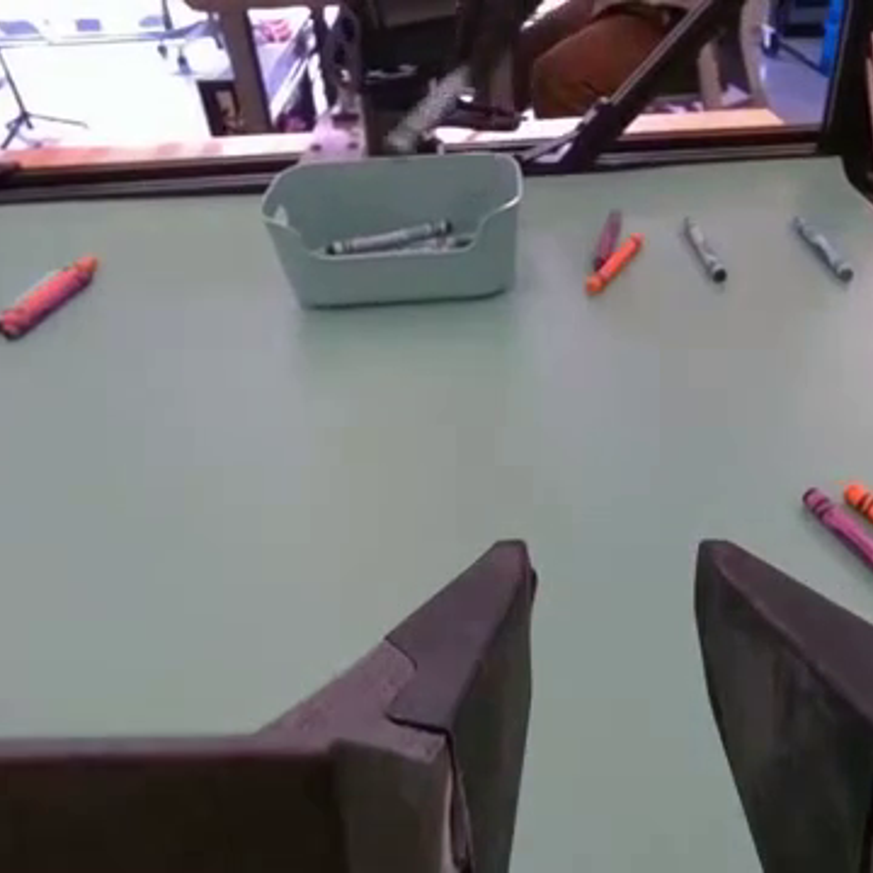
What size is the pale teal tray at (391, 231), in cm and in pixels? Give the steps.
Physical span ≈ 14.4 cm
Edge pixels: (267, 237), (518, 223)
Span in the image = √((518 - 267)² + (237 - 223)²) = 251 px
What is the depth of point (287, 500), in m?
0.34
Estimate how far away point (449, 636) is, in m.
0.08
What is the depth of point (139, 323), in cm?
46.7
